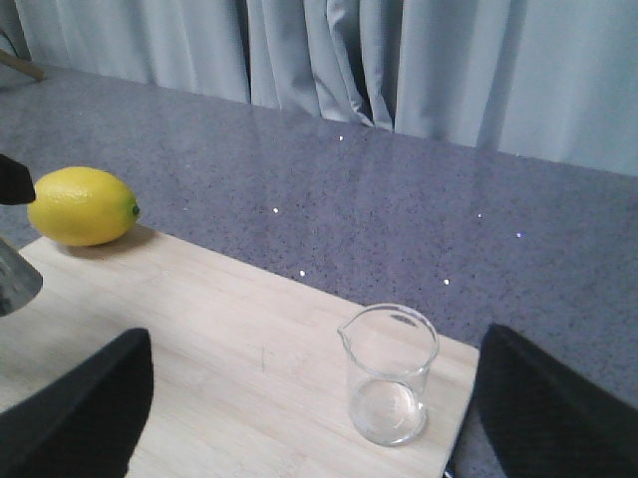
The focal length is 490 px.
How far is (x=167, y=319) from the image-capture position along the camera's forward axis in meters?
0.350

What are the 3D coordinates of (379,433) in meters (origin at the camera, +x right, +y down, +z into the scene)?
(0.031, 0.113, 0.271)

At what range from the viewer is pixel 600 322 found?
365 millimetres

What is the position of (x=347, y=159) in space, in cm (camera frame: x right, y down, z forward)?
(3.0, -8.3, 58.8)

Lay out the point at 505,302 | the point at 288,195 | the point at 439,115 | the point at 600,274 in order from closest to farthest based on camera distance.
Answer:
the point at 505,302 < the point at 600,274 < the point at 288,195 < the point at 439,115

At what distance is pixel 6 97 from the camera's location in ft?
2.567

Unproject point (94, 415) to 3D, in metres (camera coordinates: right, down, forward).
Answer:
(-0.040, 0.032, 0.085)

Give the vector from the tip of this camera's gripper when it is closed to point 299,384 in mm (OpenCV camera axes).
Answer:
(-15, 64, 184)

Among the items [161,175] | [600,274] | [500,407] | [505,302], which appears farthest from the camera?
[161,175]

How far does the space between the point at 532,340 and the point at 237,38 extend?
1.864 feet

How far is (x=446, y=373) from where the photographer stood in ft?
1.002

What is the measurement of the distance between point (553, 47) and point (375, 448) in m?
0.463

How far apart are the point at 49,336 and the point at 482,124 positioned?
0.514m

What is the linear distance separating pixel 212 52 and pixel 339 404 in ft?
1.944

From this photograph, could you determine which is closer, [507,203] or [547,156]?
[507,203]

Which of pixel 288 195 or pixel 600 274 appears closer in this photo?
pixel 600 274

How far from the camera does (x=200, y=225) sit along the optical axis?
0.478m

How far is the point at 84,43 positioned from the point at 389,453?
33.40 inches

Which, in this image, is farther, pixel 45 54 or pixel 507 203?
pixel 45 54

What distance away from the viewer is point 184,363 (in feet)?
1.038

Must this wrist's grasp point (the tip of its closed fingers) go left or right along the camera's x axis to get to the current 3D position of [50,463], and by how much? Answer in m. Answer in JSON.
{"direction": "left", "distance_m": 0.040}

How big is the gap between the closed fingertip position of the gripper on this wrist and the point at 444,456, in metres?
0.181

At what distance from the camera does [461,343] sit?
0.326 meters

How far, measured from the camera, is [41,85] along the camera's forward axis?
823 mm

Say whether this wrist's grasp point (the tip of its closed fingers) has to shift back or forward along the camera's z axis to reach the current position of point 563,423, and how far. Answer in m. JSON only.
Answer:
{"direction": "back", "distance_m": 0.036}

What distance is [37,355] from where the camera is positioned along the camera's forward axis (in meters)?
0.324

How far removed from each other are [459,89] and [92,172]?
42.7 centimetres
